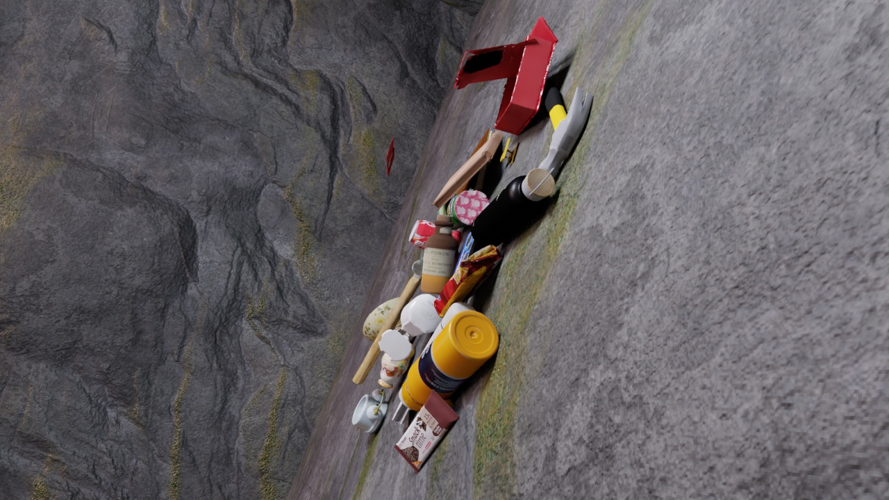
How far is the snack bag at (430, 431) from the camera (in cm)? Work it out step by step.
Opposite edges: (446, 401), (403, 457)
Actual size across the view ≈ 10.8 cm
Size in the image = √((446 - 403)² + (457 - 401)²) = 71 px
Focal length ≈ 640 px
Depth = focal length · actual size / size in the image = 640 · 10.8 / 71 = 97.4 cm
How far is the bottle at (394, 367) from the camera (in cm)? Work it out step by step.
Opposite edges: (411, 344), (391, 388)
Actual size across the view ≈ 10.5 cm
Size in the image = √((411 - 391)² + (388 - 344)²) = 48 px
Depth = focal length · actual size / size in the image = 640 · 10.5 / 48 = 140.0 cm
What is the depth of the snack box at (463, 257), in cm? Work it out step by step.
Opposite edges: (469, 230), (466, 298)
Actual size across the view ≈ 12.6 cm
Size in the image = √((469 - 466)² + (298 - 230)²) = 68 px
Depth = focal length · actual size / size in the image = 640 · 12.6 / 68 = 118.6 cm
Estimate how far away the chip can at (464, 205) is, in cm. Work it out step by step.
Opposite edges: (482, 191), (454, 224)
Actual size across the view ≈ 9.0 cm
Size in the image = √((482 - 454)² + (224 - 191)²) = 43 px
Depth = focal length · actual size / size in the image = 640 · 9.0 / 43 = 134.0 cm
